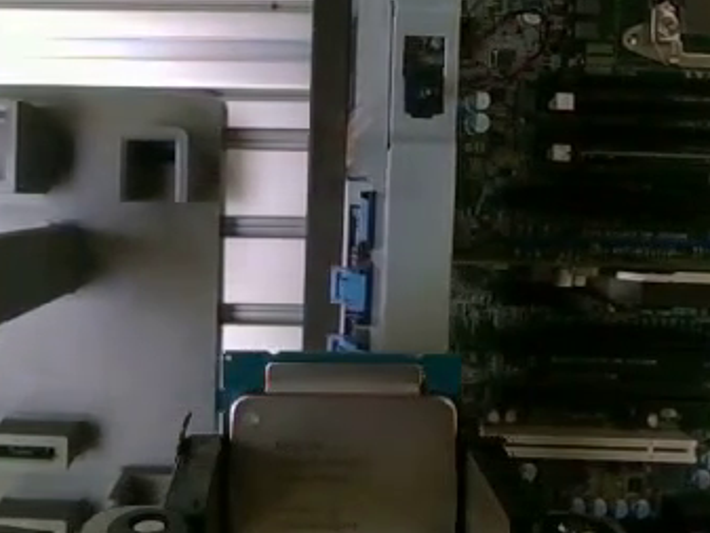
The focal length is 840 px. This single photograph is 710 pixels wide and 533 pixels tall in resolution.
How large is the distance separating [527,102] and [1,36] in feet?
0.77

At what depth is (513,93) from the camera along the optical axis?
35.3 cm

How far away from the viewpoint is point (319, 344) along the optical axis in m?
0.36

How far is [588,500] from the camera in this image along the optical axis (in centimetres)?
36.7

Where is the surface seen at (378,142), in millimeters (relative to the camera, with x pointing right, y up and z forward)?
(6, 33, 222)

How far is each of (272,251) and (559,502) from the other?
6.38 inches

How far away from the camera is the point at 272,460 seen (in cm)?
15.9

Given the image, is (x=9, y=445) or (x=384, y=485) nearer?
(x=384, y=485)

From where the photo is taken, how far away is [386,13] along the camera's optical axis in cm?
21.1

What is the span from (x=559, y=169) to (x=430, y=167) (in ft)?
0.55

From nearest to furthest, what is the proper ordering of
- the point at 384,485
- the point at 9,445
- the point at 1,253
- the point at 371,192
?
the point at 384,485, the point at 371,192, the point at 1,253, the point at 9,445

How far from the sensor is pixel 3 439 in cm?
34.4

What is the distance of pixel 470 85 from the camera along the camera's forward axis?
351 mm

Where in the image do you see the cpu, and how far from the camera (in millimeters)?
[338, 485], 160 millimeters

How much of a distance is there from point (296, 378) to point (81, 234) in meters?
0.23

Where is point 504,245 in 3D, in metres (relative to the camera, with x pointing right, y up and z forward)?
(0.063, 0.009, 0.360)

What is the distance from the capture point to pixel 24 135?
0.33 metres

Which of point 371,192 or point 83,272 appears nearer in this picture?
point 371,192
